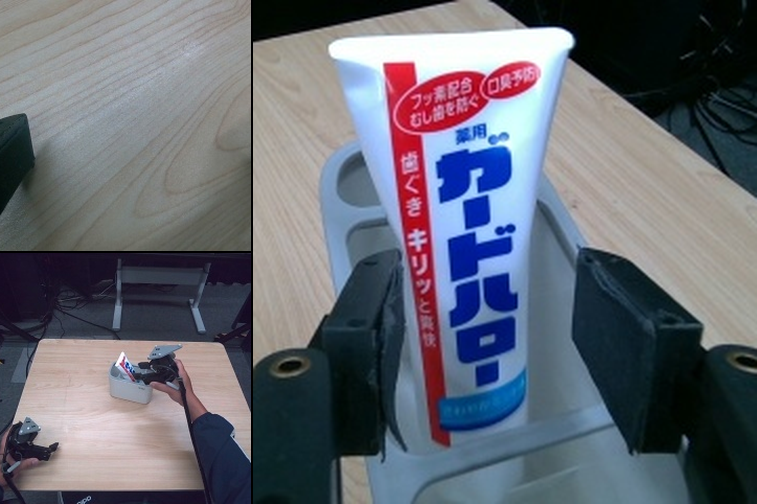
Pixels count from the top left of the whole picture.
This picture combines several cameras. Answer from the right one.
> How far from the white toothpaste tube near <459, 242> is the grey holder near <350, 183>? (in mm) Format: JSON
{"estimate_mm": 72}
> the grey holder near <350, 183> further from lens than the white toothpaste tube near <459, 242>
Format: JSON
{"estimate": true}
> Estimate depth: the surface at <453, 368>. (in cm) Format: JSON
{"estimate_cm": 12}
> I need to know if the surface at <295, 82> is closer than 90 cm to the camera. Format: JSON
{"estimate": true}
